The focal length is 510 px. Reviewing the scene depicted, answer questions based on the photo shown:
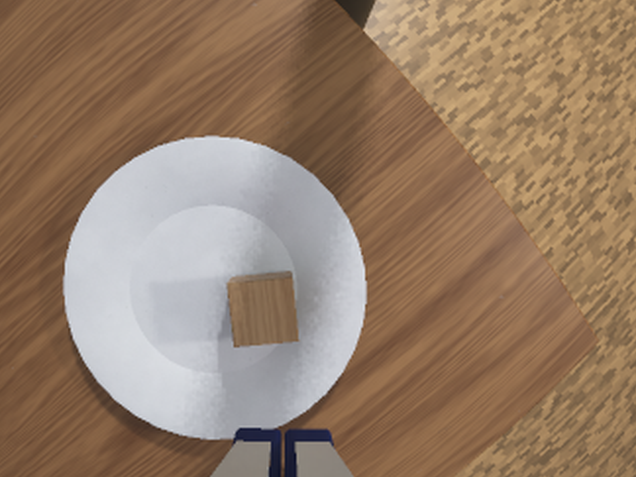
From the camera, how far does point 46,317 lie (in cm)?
28.9

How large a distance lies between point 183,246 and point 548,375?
10.00 inches

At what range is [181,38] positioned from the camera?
0.291 m

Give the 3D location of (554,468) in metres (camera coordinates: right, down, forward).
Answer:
(0.729, 0.688, 1.321)

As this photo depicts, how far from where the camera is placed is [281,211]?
0.289 metres

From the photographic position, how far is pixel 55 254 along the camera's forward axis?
0.947 feet

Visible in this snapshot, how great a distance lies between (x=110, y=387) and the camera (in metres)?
0.278

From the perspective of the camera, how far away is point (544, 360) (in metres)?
0.313

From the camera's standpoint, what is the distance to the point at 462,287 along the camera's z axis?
0.307 metres

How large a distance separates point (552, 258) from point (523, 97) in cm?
44.3

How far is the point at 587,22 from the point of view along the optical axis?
4.232 ft

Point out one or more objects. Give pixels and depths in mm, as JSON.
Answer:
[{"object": "cube", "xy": [262, 309], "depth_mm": 259}, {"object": "plate", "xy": [179, 269], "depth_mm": 291}]

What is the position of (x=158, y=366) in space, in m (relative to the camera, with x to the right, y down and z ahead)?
(-0.096, 0.077, 0.288)
